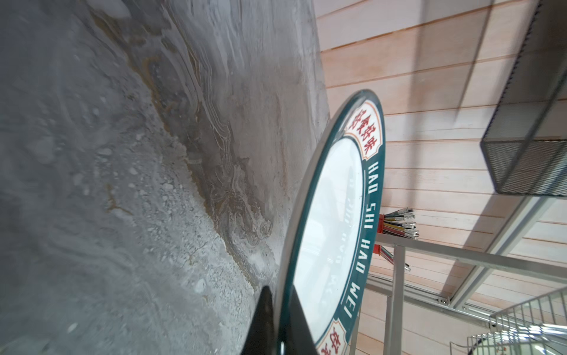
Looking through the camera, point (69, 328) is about 97 mm away.
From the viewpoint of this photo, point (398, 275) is 247 mm away.
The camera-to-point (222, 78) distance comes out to 166 mm.
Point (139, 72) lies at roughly 114 mm from the camera.
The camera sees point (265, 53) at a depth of 215 mm.
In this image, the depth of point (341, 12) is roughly 327 mm.
